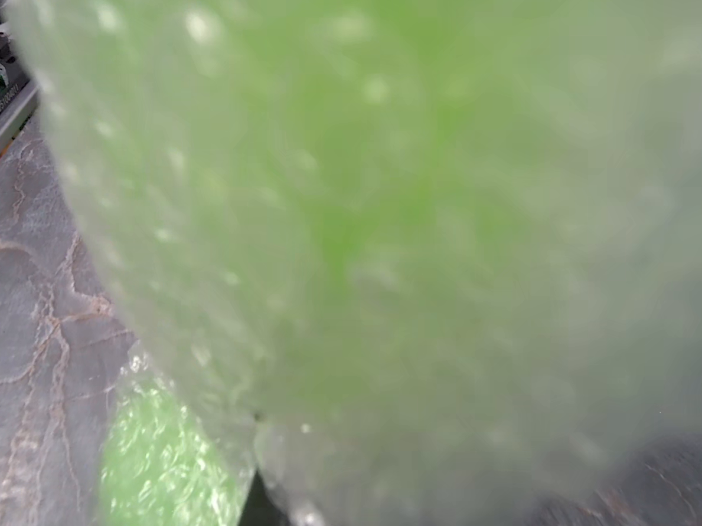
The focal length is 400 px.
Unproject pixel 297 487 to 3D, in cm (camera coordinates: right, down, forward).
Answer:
(-0.9, 3.1, 6.2)

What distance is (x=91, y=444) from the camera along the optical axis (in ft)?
0.43

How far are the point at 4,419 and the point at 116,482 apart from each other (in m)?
0.05

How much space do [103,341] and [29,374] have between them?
2.7 cm

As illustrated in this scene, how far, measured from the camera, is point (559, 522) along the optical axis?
163mm

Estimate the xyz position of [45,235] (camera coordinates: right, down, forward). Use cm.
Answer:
(-15.9, -1.3, 18.4)

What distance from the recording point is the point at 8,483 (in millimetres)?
116

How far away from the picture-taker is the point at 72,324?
156mm

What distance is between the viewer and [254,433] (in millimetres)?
74

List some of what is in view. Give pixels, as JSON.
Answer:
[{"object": "bubble wrap", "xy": [424, 192]}]

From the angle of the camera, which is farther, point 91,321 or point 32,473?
point 91,321

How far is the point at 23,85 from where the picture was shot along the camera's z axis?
27.1cm

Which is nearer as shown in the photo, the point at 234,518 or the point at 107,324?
the point at 234,518

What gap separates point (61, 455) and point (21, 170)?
0.580 feet

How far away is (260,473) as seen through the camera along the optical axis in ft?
0.26

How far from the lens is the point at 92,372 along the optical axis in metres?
0.15

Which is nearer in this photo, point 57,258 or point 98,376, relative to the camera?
point 98,376
